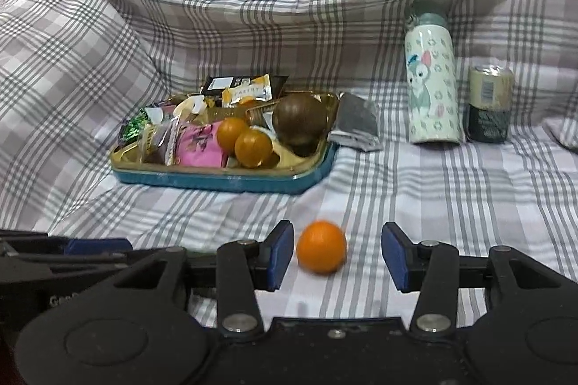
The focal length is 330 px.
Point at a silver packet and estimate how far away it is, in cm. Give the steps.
Location: (356, 123)
Edge pixels: (336, 116), (378, 128)
Size in the image = √((378 - 336)² + (128 - 116)²) = 44 px
Real size ≈ 5.6 cm
Distance = focal length × real size / size in the image = 330 × 5.6 / 44 = 42.0 cm
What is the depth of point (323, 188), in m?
0.33
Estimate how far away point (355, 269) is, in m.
0.25
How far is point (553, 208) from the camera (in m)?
0.28
